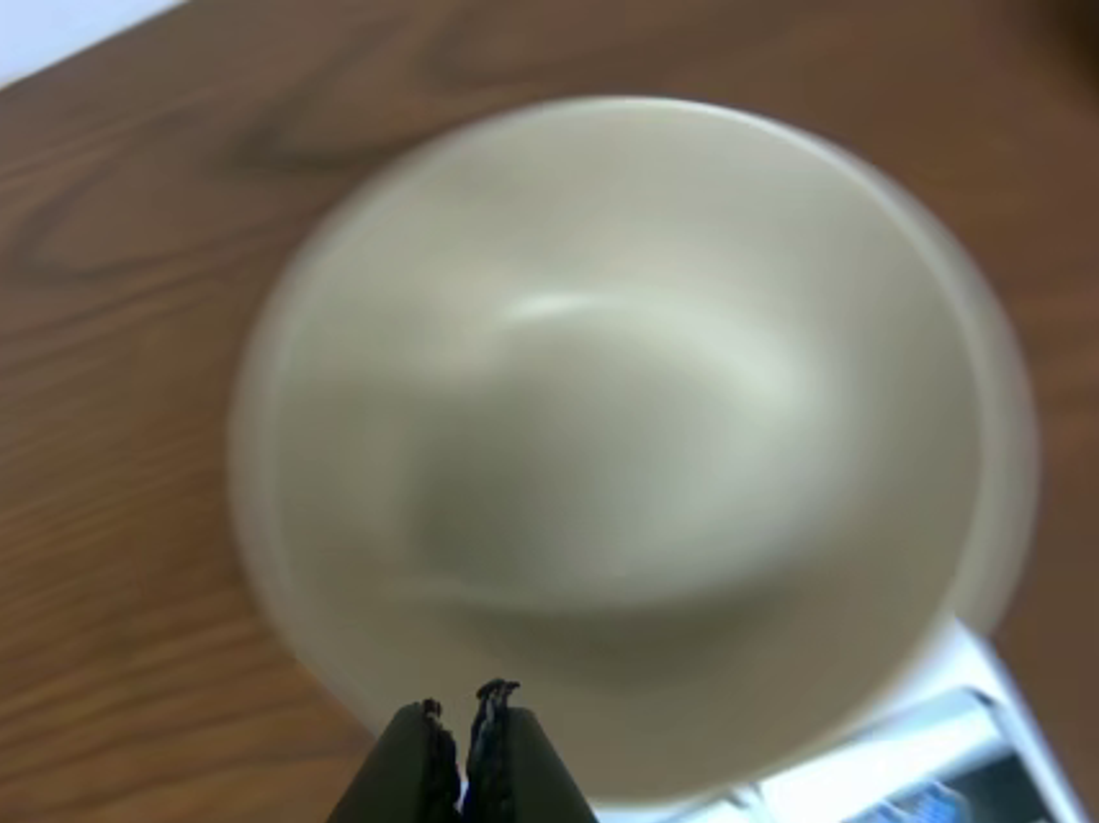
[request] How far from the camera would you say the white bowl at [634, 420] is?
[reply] 10.0 in
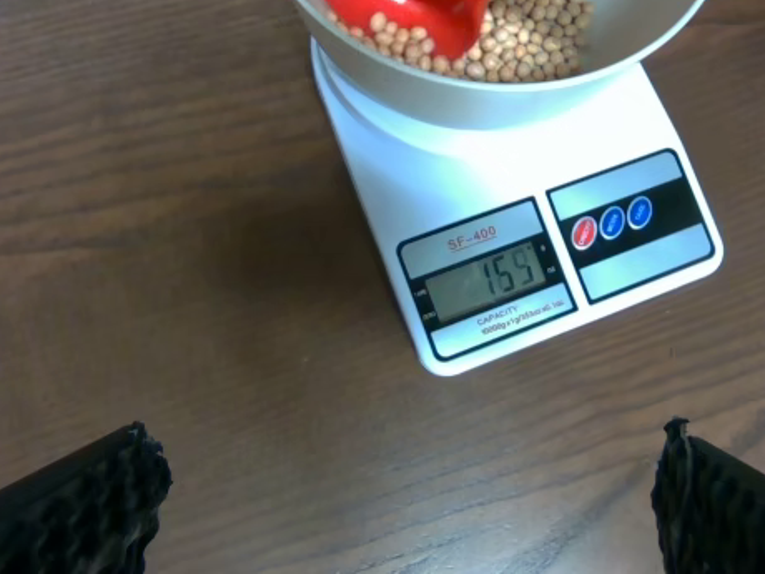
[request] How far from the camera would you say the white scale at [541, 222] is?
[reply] 9.6 in
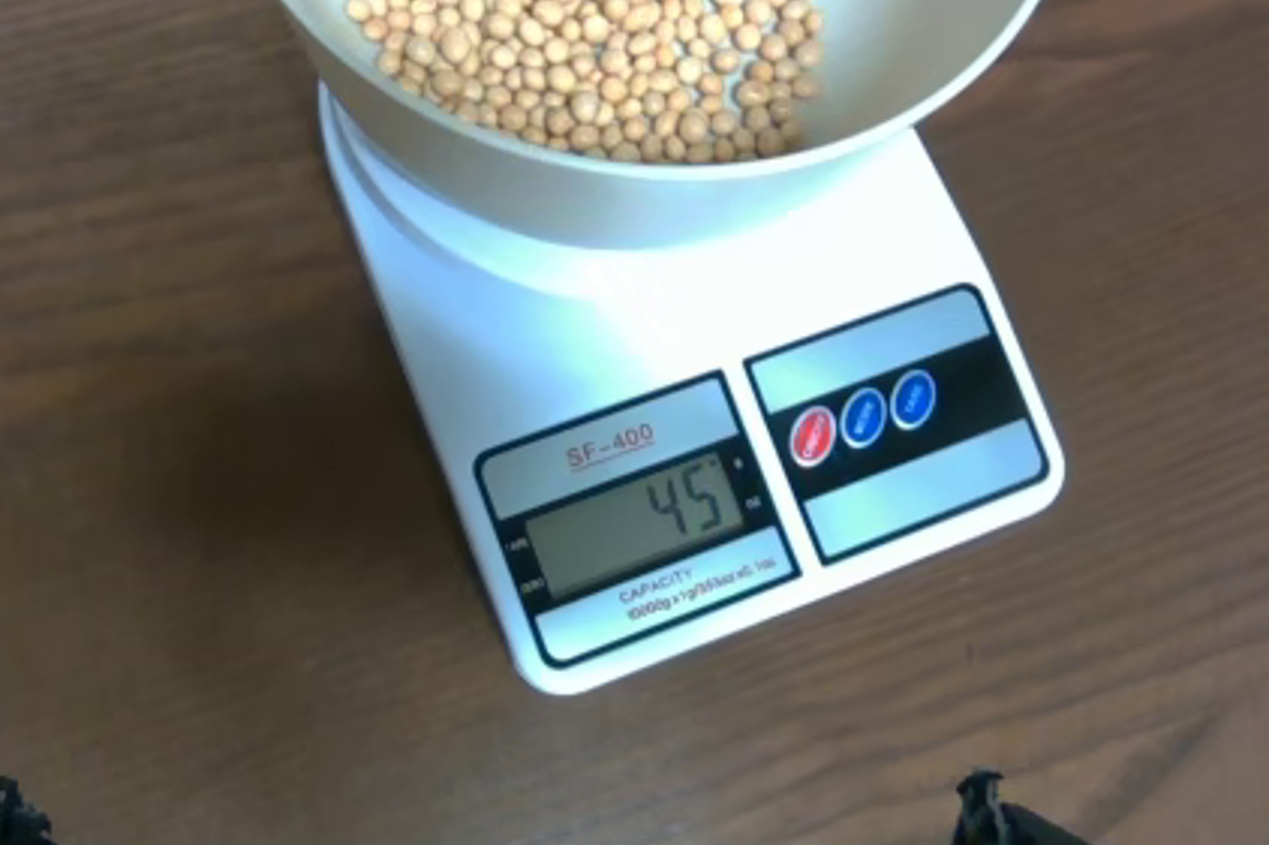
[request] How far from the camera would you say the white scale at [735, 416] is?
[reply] 9.6 in
